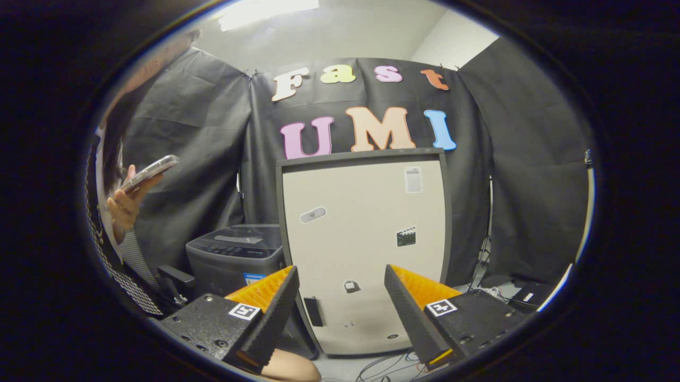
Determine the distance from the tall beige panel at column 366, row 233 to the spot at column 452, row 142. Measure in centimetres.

69.7 centimeters

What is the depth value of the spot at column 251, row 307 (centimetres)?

6.5 centimeters

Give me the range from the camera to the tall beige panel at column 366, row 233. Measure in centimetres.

22.9 centimeters

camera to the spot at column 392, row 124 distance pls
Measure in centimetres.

66.5 centimeters

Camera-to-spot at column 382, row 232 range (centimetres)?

22.7 centimeters

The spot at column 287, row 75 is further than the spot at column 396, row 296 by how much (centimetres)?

63.9 centimeters

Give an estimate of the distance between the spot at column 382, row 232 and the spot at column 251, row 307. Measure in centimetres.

19.2 centimeters

